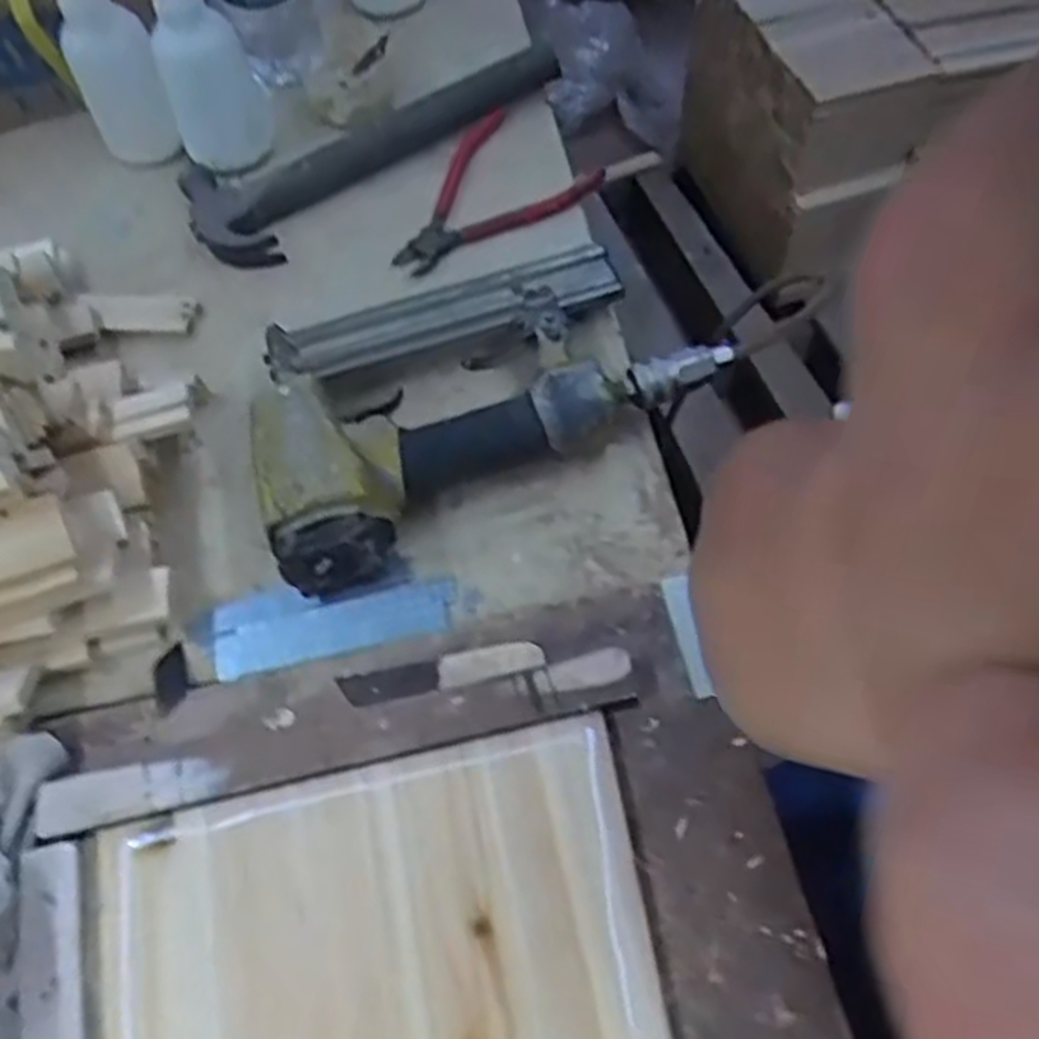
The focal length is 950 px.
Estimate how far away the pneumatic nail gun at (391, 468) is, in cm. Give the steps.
Edges: (305, 594), (727, 344)
Real size ≈ 27.1 cm
Size in the image = √((727 − 305)² + (594 − 344)²) = 490 px
Depth = focal length × real size / size in the image = 950 × 27.1 / 490 = 52.5 cm
